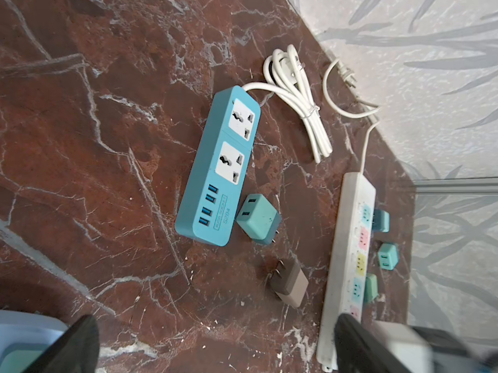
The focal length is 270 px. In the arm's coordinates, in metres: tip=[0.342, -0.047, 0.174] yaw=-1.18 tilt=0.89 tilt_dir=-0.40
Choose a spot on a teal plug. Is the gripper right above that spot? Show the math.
Teal plug: at (257, 218)
Where the gripper would land: (76, 262)
Error right in the image ≈ 0.185 m
Error up in the image ≈ 0.027 m
Image right, in the arm's axes = (cos(yaw), sin(yaw)) = (cos(-1.18), sin(-1.18)) = (0.381, -0.925)
Image up, in the arm's axes = (-sin(yaw), cos(yaw)) = (0.925, 0.381)
Move = error right × image right + error up × image up = 0.185 × (0.381, -0.925) + 0.027 × (0.925, 0.381) = (0.095, -0.161) m
Goal = tip + move = (0.342, -0.047) + (0.095, -0.161) = (0.437, -0.208) m
Distance to move = √(0.095² + (-0.161)²) = 0.187 m
Lined up (within 0.02 m)? 0.187 ≥ 0.02, so no
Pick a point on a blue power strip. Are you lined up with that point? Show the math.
Blue power strip: at (211, 194)
Where the gripper would land: (76, 262)
Error right in the image ≈ 0.112 m
Error up in the image ≈ 0.051 m
Image right, in the arm's axes = (cos(yaw), sin(yaw)) = (cos(-1.18), sin(-1.18)) = (0.381, -0.925)
Image up, in the arm's axes = (-sin(yaw), cos(yaw)) = (0.925, 0.381)
Move = error right × image right + error up × image up = 0.112 × (0.381, -0.925) + 0.051 × (0.925, 0.381) = (0.090, -0.084) m
Goal = tip + move = (0.342, -0.047) + (0.090, -0.084) = (0.432, -0.131) m
Distance to move = √(0.090² + (-0.084)²) = 0.123 m
Lined up (within 0.02 m)? 0.123 ≥ 0.02, so no
